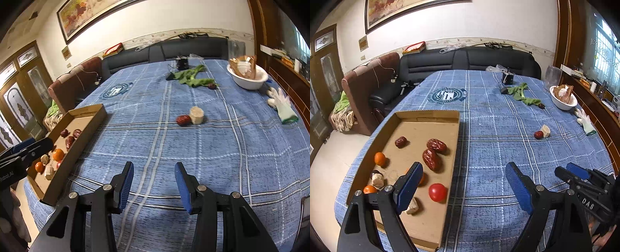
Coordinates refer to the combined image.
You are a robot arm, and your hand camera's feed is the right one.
- Tell me how far it is between the cardboard tray located at (x=426, y=115) and the red tomato located at (x=437, y=192).
- About 21.5 centimeters.
- What is the depth value of the cardboard tray located at (x=426, y=115)?
- About 31.7 centimeters.
- The red tomato located at (x=437, y=192) further away than the surface at (x=394, y=87)?
- No.
- Need depth of the surface at (x=478, y=77) from the camera.
- About 58.2 centimeters.
- Out of the surface at (x=544, y=98) and the surface at (x=516, y=141), which one is the farther away?
- The surface at (x=544, y=98).
